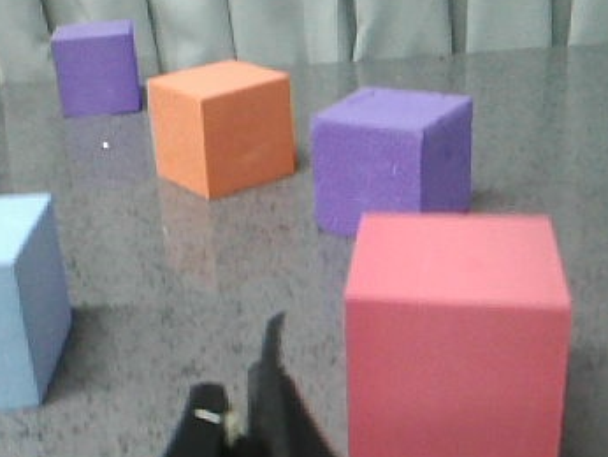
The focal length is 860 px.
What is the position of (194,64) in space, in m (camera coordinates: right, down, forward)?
(-0.098, -0.147, 0.764)

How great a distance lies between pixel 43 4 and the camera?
0.748m

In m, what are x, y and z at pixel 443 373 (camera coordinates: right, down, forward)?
(0.040, 0.041, 0.254)

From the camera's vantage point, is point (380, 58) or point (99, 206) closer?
point (99, 206)

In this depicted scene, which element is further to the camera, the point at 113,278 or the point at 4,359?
the point at 113,278

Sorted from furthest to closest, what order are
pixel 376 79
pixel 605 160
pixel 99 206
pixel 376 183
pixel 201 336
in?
pixel 376 79 → pixel 605 160 → pixel 99 206 → pixel 376 183 → pixel 201 336

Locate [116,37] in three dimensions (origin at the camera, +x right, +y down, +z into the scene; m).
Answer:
(-0.137, -0.140, 0.625)

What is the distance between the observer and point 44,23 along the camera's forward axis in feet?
2.448

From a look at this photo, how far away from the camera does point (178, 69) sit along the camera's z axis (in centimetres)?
76.7

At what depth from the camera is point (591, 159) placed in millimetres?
516

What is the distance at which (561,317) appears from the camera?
24.1 cm

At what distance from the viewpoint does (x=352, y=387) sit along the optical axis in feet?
0.858

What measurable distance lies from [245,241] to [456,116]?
0.118m

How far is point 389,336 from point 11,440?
0.447ft

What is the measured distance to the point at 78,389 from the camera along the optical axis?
0.317m

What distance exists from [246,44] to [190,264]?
0.396 meters

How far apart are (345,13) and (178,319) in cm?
46.9

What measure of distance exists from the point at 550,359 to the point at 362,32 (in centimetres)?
55.6

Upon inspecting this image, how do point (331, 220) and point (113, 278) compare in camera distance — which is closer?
point (113, 278)

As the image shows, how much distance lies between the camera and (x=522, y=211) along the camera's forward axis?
1.478 ft

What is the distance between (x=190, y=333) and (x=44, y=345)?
6.1 cm

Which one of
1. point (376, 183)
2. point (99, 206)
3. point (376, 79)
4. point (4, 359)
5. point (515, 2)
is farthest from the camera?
point (515, 2)

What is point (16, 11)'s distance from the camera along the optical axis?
73.0 centimetres
